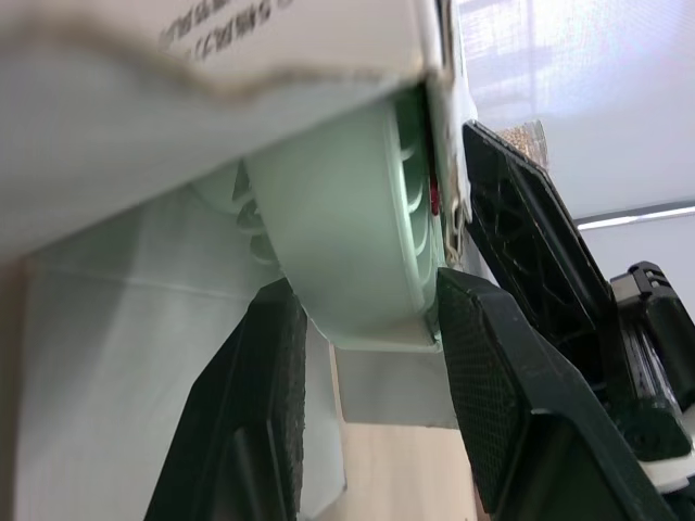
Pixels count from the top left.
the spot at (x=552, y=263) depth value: 12.6 cm
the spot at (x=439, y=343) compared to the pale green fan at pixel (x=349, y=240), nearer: The pale green fan at pixel (x=349, y=240)
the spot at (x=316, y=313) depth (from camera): 8.6 cm
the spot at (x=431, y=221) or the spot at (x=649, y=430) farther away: The spot at (x=649, y=430)
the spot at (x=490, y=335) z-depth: 6.7 cm
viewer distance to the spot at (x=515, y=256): 13.0 cm
